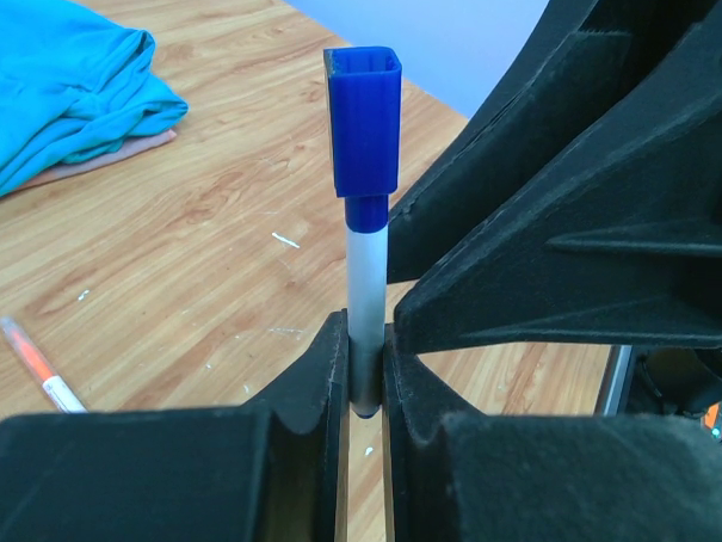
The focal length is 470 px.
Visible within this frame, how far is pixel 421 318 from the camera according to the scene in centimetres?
9.4

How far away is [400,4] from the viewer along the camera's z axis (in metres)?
0.67

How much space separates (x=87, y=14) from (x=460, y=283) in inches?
20.26

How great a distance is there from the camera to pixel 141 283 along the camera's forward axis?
334 millimetres

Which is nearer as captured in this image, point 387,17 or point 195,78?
point 195,78

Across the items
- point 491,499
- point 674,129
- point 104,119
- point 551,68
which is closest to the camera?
point 491,499

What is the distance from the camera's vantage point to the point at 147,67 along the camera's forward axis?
1.424 feet

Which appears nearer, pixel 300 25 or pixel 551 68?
pixel 551 68

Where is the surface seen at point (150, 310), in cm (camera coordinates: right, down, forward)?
(-14.5, 2.8, 32.3)

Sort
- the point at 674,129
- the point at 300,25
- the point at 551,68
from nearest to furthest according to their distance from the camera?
the point at 674,129
the point at 551,68
the point at 300,25

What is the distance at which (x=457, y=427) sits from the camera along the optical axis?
0.112ft

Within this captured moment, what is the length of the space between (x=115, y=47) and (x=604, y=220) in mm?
477

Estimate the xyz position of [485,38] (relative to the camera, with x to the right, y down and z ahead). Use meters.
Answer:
(0.170, -0.318, 0.630)

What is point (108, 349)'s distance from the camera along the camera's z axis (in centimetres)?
29.7

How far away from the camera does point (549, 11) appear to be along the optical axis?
116 millimetres

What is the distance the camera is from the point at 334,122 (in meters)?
0.07

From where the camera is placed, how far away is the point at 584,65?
10.6cm

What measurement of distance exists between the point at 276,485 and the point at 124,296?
1.035 feet

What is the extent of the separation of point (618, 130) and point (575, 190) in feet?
0.05

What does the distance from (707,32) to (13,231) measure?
0.39 m

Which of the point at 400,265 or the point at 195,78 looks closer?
the point at 400,265

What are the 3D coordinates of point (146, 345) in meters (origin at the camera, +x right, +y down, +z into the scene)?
(-0.141, 0.049, 0.306)

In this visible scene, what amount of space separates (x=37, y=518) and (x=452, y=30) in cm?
72.5
